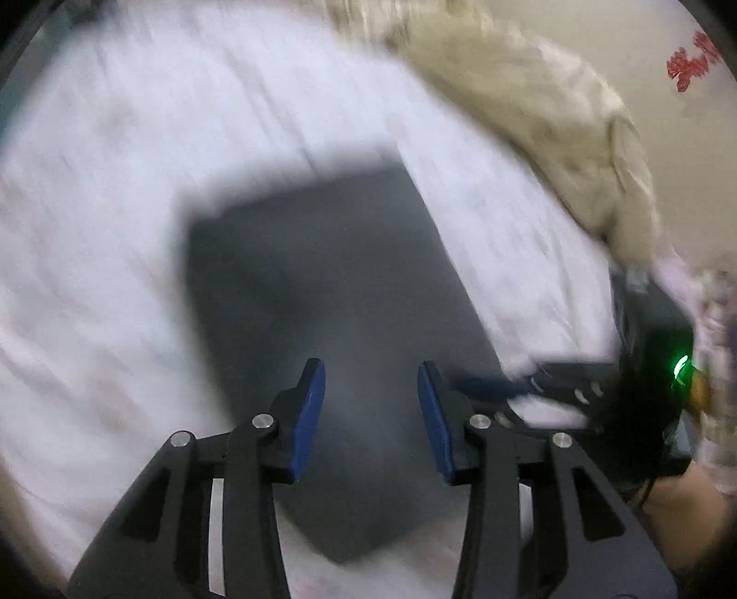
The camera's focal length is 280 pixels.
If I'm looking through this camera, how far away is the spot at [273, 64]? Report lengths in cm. 34.5 cm
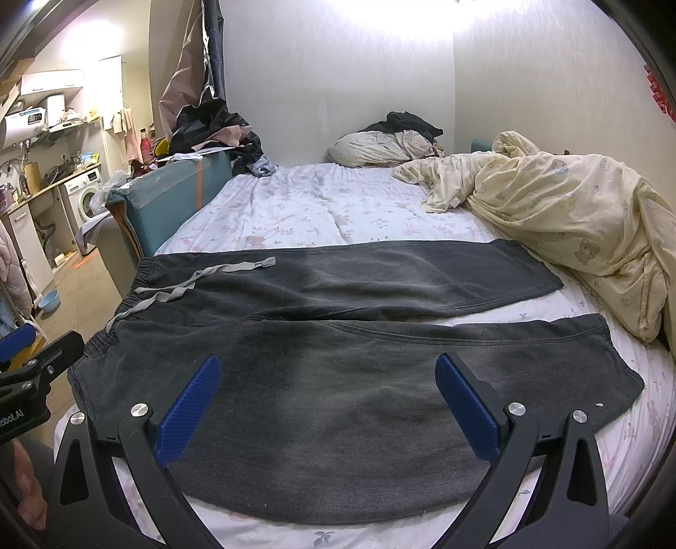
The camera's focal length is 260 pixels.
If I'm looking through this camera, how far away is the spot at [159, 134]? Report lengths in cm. 120.2 cm
